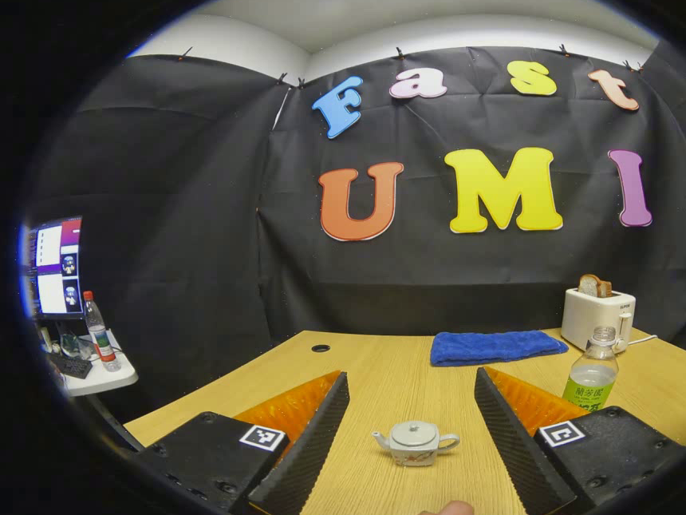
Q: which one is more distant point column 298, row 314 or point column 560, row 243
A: point column 298, row 314
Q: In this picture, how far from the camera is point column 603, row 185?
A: 417 mm
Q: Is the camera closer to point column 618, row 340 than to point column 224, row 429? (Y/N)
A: N
